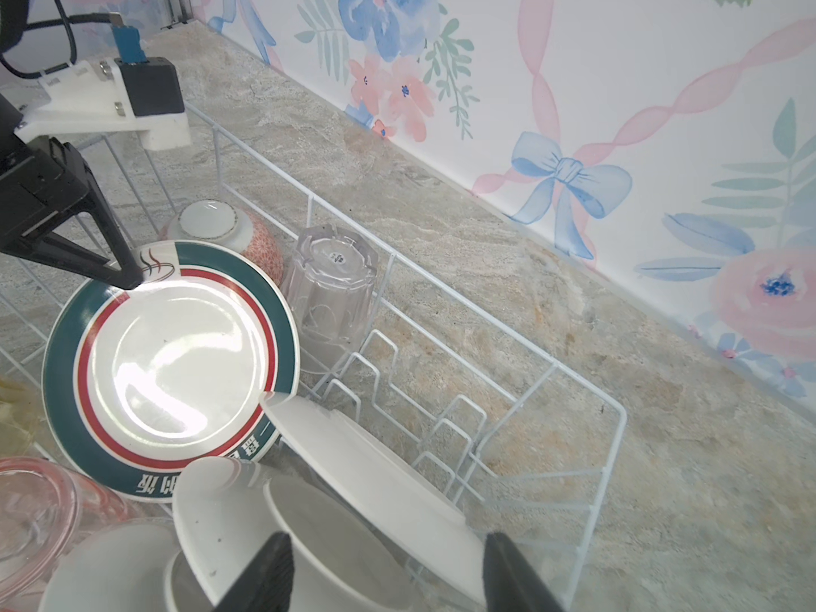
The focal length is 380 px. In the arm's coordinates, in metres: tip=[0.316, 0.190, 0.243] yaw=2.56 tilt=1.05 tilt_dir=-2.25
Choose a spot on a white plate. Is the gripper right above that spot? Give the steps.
White plate: at (407, 509)
Spot straight below the gripper: (330, 584)
Offset right in the image ≈ 0.023 m
Offset up in the image ≈ 0.022 m
Image right, in the arm's axes = (cos(yaw), sin(yaw)) = (cos(2.56), sin(2.56)) = (-0.836, 0.549)
Image up, in the arm's axes = (-sin(yaw), cos(yaw)) = (-0.549, -0.836)
Move = offset right · image right + offset up · image up = 0.023 · (-0.836, 0.549) + 0.022 · (-0.549, -0.836) = (-0.031, -0.006) m
Target = tip + move = (0.316, 0.190) + (-0.031, -0.006) = (0.285, 0.184) m
Distance to move = √((-0.031)² + (-0.006)²) = 0.032 m
Lined up (within 0.02 m)? 0.032 ≥ 0.02, so no
